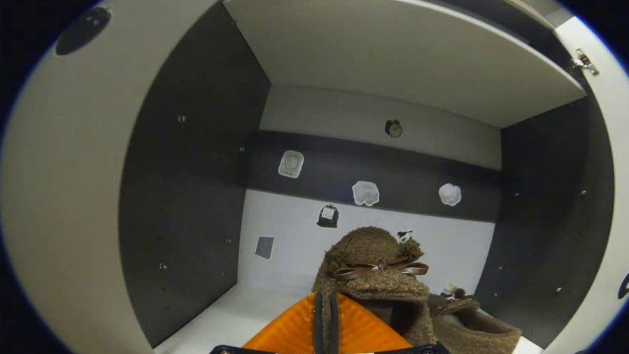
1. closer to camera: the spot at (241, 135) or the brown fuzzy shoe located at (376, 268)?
The brown fuzzy shoe located at (376, 268)
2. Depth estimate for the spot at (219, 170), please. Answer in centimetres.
27.5 centimetres
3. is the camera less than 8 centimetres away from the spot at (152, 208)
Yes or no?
No
